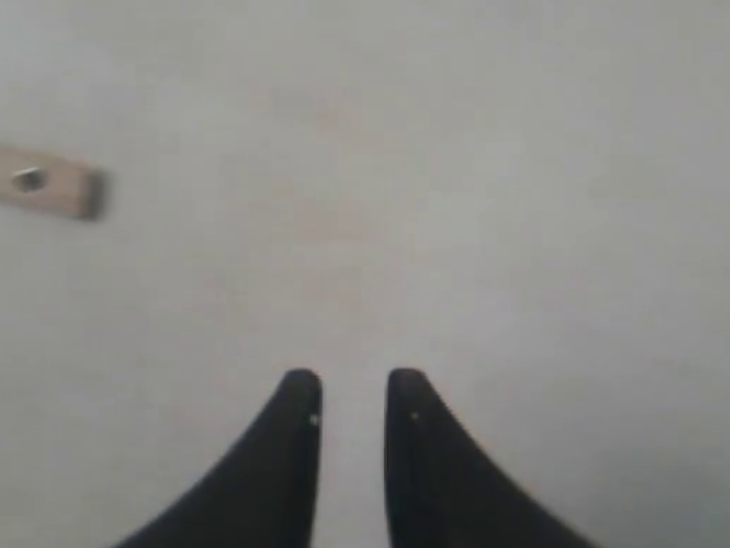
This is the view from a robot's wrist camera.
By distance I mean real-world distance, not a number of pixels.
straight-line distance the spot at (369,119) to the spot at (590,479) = 16.1 centimeters
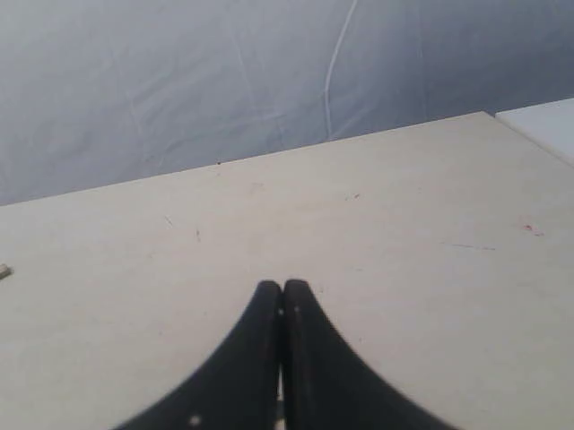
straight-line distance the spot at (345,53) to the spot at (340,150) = 21.3 centimeters
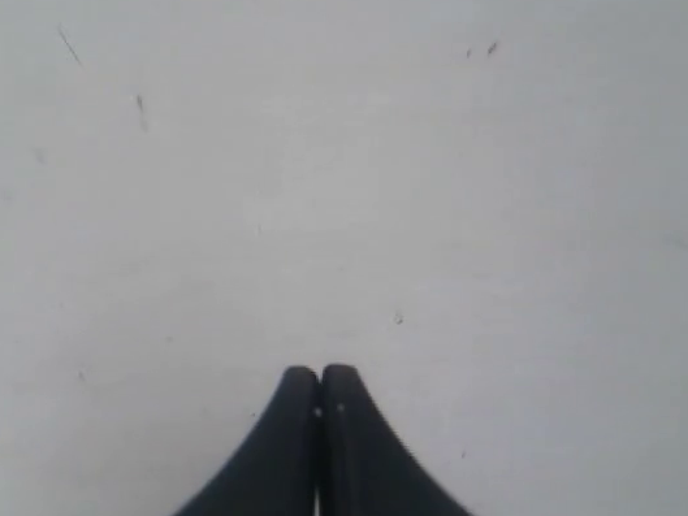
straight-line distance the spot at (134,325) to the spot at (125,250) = 4.4 centimeters
